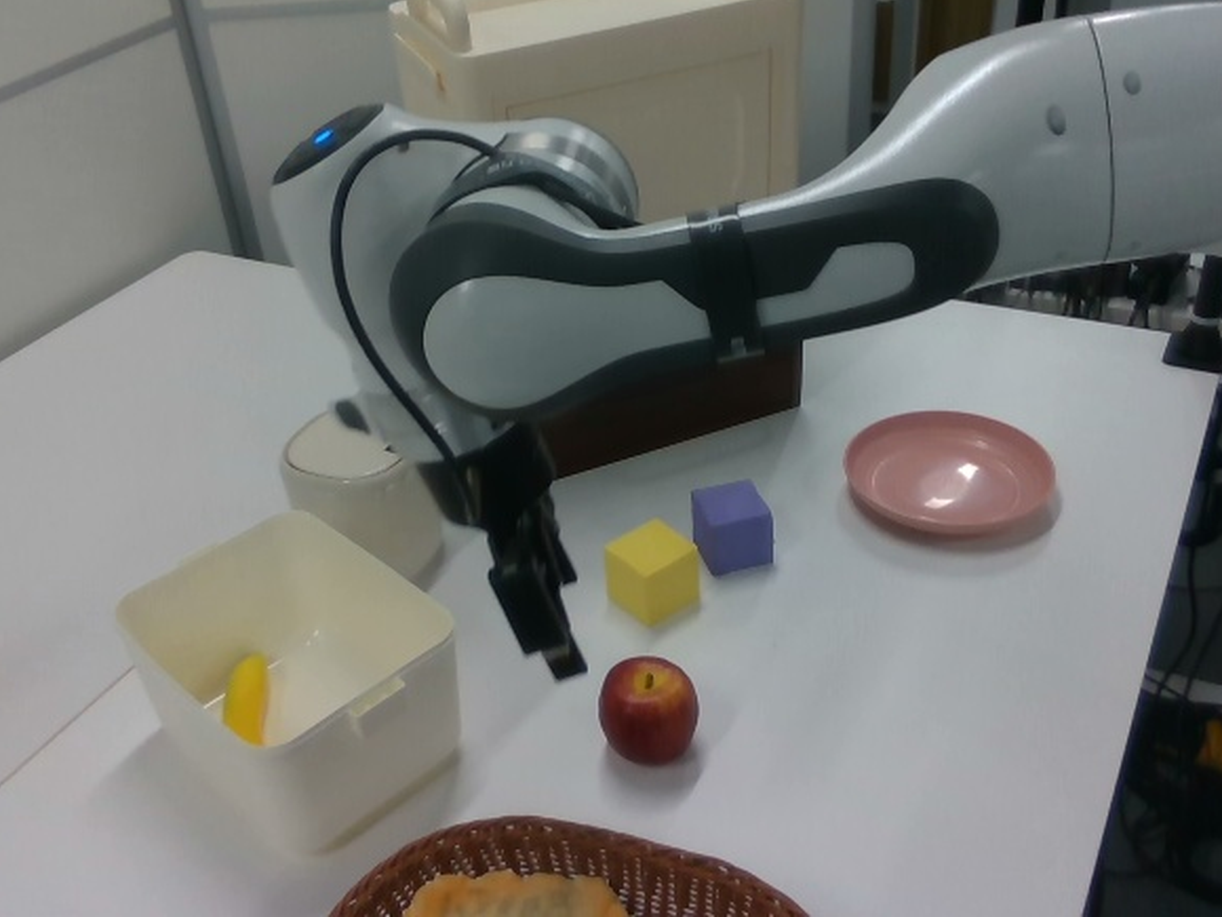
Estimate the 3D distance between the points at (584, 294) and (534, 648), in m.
0.265
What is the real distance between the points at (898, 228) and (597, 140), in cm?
17.5
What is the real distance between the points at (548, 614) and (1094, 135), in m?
0.370
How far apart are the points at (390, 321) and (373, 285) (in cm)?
2.2
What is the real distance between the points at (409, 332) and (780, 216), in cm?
16.6
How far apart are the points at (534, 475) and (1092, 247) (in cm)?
31.5
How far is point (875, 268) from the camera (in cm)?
53.2
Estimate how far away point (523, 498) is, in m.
0.723
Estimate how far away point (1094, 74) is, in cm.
55.1
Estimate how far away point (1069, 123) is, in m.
0.533
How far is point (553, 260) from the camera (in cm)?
53.6
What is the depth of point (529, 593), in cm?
71.1
